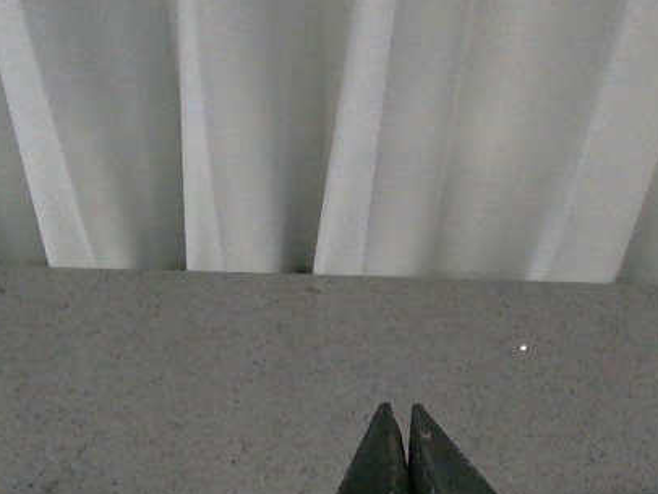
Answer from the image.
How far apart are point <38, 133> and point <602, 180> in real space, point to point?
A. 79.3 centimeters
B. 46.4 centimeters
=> B. 46.4 centimeters
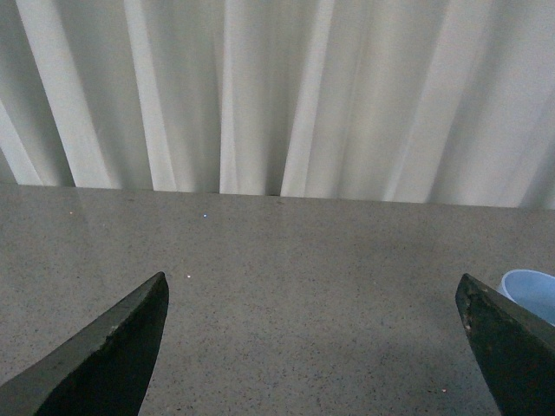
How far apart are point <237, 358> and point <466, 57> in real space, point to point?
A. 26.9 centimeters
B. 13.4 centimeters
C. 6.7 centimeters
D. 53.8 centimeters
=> D. 53.8 centimeters
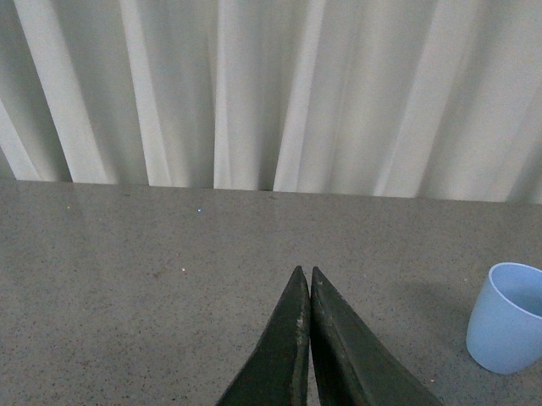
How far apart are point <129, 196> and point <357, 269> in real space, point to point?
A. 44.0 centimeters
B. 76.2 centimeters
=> A. 44.0 centimeters
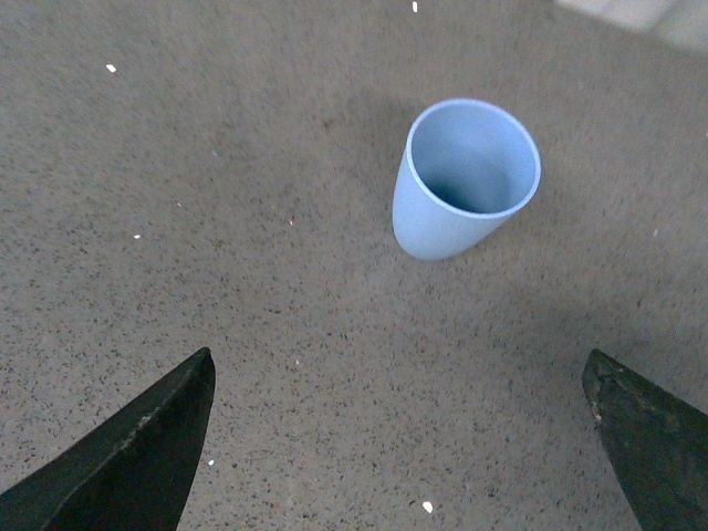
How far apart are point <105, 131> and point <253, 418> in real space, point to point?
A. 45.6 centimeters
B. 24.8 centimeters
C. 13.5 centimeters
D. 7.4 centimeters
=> B. 24.8 centimeters
